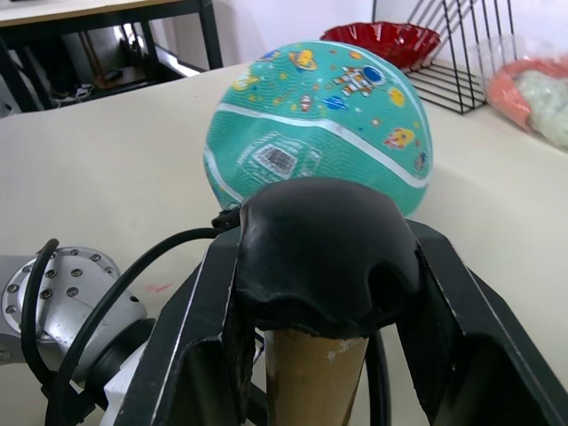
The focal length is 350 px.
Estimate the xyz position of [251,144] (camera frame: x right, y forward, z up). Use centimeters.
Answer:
(-2.0, 21.0, 4.0)

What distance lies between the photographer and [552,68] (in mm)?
452

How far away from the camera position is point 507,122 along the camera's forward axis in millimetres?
433

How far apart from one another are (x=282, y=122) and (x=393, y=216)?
141mm

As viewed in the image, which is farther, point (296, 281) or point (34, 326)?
point (34, 326)

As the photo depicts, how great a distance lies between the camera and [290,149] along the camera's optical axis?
19.9 cm

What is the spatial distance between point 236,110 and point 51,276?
0.485 feet

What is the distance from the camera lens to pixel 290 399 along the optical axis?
0.10m

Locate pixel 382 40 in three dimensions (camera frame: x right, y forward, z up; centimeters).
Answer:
(21.0, 73.1, 36.3)

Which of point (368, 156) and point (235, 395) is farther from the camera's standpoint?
point (368, 156)

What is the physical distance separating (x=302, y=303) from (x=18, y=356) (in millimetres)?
209

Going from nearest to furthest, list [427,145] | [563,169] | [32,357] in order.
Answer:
[32,357] → [427,145] → [563,169]

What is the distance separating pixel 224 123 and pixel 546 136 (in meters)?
0.39

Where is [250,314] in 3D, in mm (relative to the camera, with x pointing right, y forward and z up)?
(-6, 62, -19)

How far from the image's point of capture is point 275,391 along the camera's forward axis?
3.83 inches

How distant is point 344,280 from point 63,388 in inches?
6.38

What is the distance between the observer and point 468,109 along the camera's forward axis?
1.530 feet

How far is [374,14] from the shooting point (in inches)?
33.71

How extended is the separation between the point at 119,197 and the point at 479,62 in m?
0.55

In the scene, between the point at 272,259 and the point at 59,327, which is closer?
the point at 272,259

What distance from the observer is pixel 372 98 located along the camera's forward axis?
198 millimetres

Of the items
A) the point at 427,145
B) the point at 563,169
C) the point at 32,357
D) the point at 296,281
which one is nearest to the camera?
the point at 296,281

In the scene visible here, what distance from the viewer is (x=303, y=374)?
8.7cm
